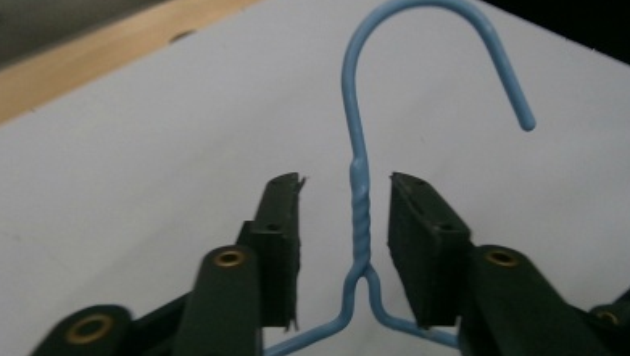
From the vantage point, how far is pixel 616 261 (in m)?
0.21

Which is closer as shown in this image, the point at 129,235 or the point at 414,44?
the point at 129,235

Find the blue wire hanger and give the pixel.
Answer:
(358, 200)

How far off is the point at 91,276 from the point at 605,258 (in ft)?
1.00

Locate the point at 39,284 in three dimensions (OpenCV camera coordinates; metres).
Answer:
(-0.153, 0.059, 0.189)

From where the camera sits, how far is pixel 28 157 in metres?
0.24

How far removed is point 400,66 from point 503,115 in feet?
0.31

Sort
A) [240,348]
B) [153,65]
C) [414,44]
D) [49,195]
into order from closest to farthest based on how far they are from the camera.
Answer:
1. [240,348]
2. [49,195]
3. [153,65]
4. [414,44]

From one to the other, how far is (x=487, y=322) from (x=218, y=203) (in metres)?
0.19

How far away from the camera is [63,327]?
6.0 centimetres

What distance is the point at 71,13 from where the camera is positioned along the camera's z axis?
4.376 feet

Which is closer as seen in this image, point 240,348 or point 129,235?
point 240,348

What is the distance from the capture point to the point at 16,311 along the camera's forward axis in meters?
0.18

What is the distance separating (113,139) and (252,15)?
18.8 cm

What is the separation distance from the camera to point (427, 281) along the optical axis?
79mm

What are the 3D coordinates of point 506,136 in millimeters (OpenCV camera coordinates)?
(147, -32, 269)

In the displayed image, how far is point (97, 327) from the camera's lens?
60 mm

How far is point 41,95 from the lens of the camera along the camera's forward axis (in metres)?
0.30
